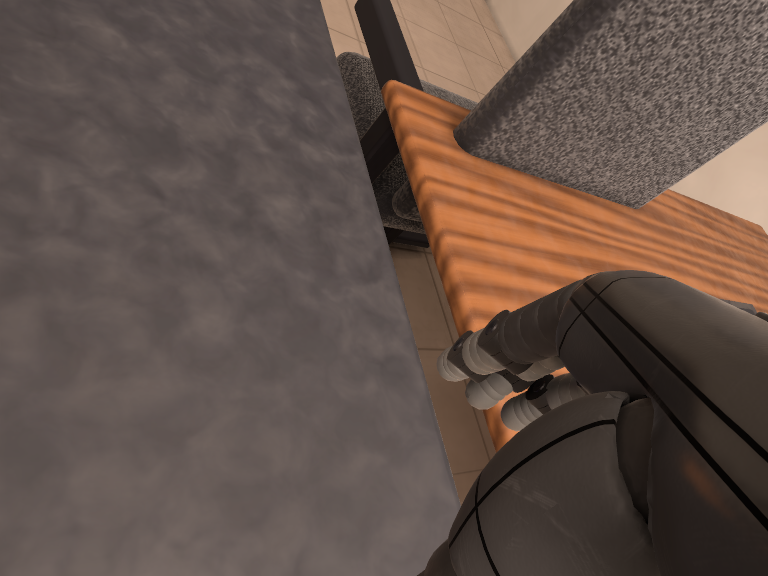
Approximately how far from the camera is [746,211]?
241.1cm

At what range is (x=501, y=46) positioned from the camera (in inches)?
142.23

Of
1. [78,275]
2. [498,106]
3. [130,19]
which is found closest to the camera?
[78,275]

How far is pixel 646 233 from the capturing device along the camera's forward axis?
51.45 inches

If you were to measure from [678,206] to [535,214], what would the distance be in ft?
2.542

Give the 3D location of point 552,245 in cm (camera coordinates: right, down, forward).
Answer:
(31.7, -8.0, 100.7)

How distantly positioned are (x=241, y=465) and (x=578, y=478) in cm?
40.0

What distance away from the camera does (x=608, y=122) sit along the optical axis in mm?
1014

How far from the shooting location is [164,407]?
0.415 metres

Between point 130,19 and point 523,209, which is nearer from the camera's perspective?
point 130,19

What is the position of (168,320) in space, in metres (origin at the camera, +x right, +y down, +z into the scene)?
(-0.182, 0.027, 0.453)

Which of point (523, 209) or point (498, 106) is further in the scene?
point (523, 209)

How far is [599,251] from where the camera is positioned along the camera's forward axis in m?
1.108

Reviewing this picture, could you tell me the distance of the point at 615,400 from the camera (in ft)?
0.246

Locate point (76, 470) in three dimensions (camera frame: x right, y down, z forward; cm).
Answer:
(-20.8, 12.3, 36.2)

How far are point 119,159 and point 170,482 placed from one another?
30.2 centimetres

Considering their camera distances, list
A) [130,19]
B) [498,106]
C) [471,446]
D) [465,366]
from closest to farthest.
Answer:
[465,366] → [130,19] → [498,106] → [471,446]

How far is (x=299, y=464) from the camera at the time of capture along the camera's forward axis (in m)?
0.454

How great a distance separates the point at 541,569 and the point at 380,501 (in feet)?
1.429

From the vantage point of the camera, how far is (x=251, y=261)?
1.746 feet

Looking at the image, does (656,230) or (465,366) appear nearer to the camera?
(465,366)

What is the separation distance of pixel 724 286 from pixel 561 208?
2.139 ft

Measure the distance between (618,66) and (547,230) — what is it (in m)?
0.301
